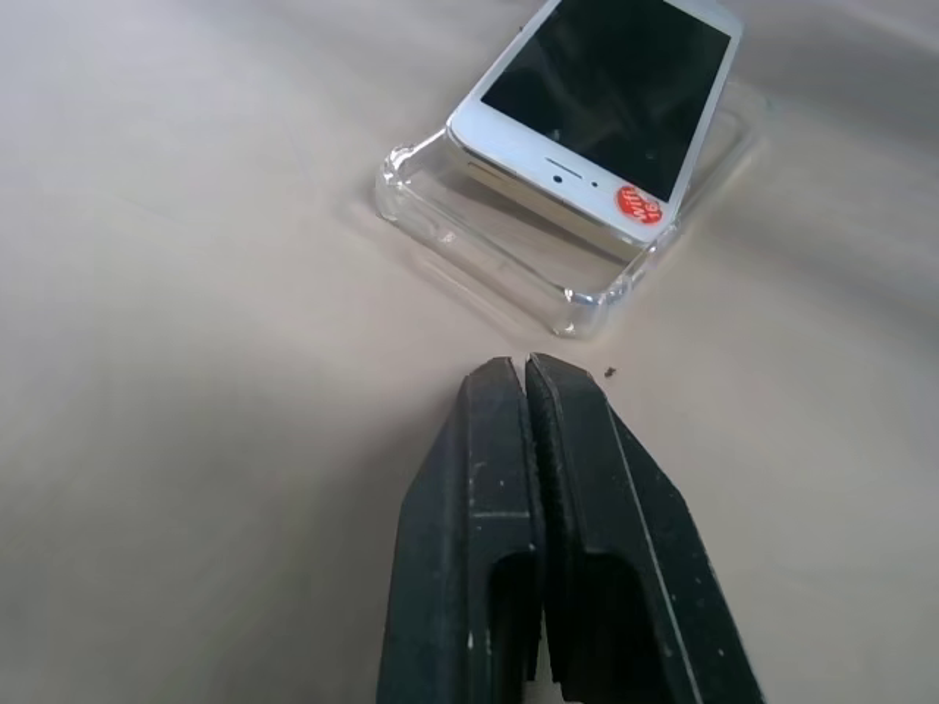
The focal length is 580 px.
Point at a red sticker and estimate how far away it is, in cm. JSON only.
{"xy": [637, 206], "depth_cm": 12.5}
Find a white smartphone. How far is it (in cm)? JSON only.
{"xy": [565, 138], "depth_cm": 13.1}
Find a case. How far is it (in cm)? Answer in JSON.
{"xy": [523, 260], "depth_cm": 12.6}
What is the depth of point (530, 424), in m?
0.07
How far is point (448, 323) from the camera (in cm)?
11.7
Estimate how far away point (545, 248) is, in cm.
12.8
